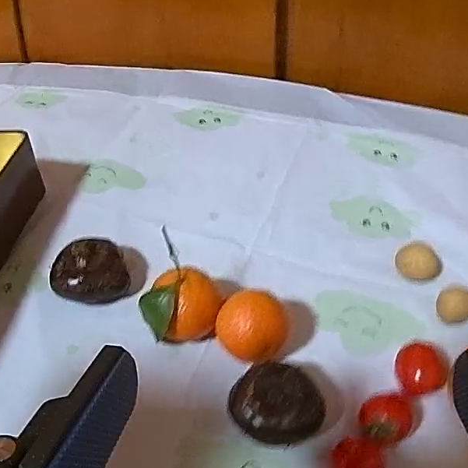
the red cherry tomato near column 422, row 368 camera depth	9 in
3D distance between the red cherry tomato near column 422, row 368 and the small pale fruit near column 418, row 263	3 in
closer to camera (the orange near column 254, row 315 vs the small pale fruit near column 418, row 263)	The orange
